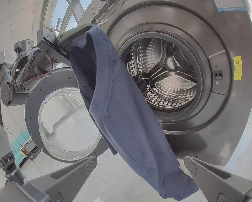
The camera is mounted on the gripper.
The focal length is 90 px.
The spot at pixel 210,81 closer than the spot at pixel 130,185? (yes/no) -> Yes.
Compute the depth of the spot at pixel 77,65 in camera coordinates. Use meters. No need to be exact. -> Approx. 0.17 metres.
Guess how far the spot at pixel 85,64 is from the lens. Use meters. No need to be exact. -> Approx. 0.18 metres.
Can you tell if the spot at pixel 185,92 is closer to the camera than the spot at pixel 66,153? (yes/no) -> No.
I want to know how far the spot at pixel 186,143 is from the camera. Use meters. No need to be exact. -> Approx. 0.32 metres.
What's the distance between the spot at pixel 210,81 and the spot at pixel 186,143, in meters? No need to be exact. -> Approx. 0.28 metres.
